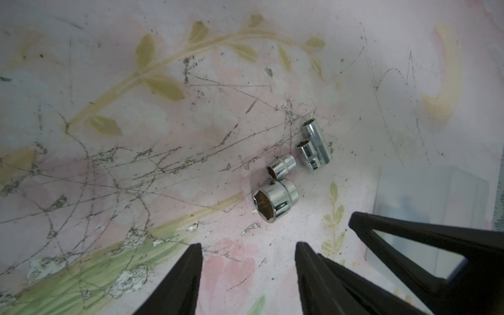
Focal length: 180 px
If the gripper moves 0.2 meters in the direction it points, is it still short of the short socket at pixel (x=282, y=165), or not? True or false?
False.

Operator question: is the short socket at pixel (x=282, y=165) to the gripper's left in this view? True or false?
False.

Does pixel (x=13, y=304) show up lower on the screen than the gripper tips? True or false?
True.

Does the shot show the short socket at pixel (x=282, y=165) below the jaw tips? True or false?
False.

